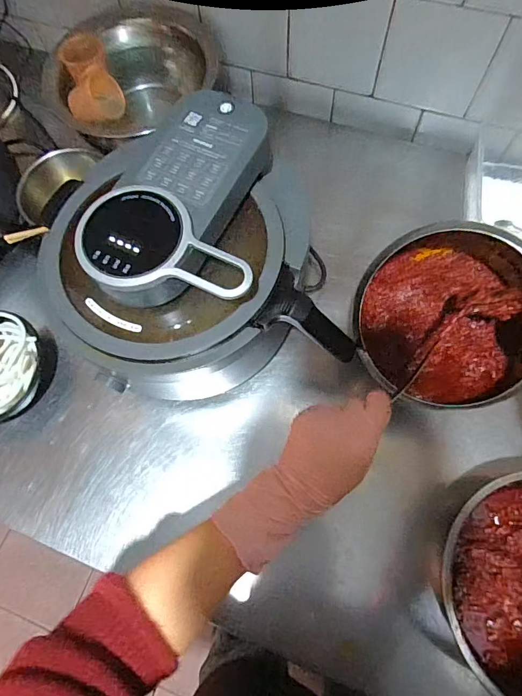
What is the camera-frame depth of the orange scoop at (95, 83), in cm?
66.4
